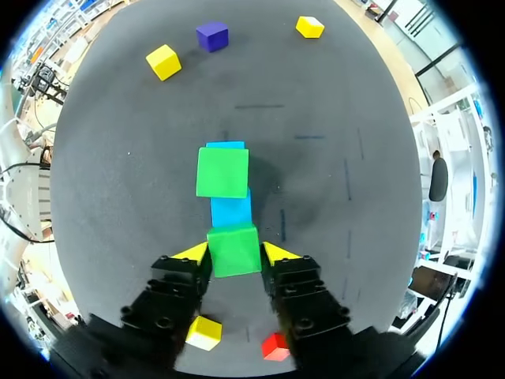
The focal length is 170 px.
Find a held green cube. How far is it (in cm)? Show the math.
Pixel: (234, 249)
Edges: (210, 254), (259, 246)
Apparent size = sqrt((259 - 210)^2 + (254 - 246)^2) = 50 px
Real size ≈ 2.8 cm
Distance = focal length * real size / apparent size = 170 * 2.8 / 50 = 9.5 cm
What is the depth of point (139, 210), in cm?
15.0
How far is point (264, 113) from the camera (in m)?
0.160
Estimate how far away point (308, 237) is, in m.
0.155
